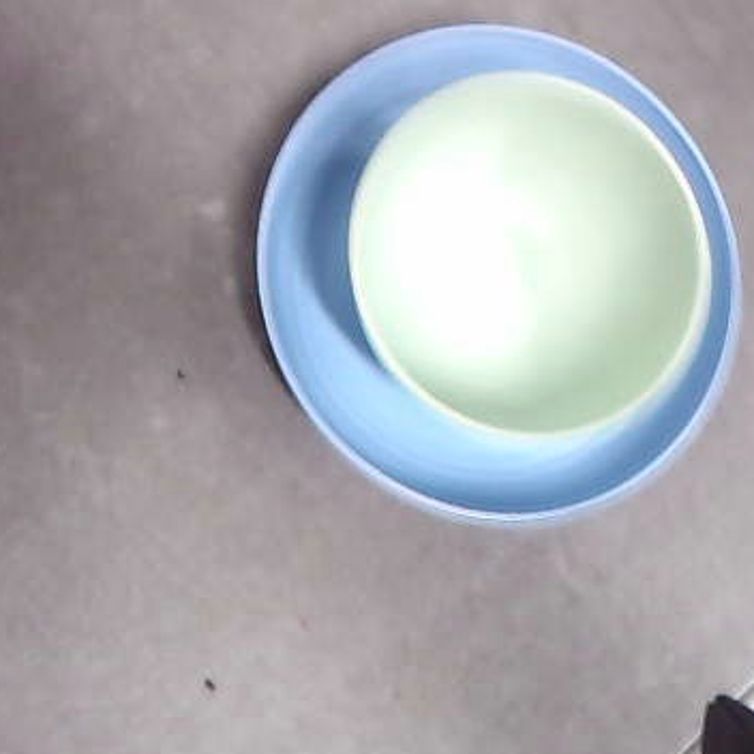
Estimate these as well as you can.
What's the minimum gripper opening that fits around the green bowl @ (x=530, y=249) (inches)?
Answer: 5.3
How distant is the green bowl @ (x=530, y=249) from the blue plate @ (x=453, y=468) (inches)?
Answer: 3.9
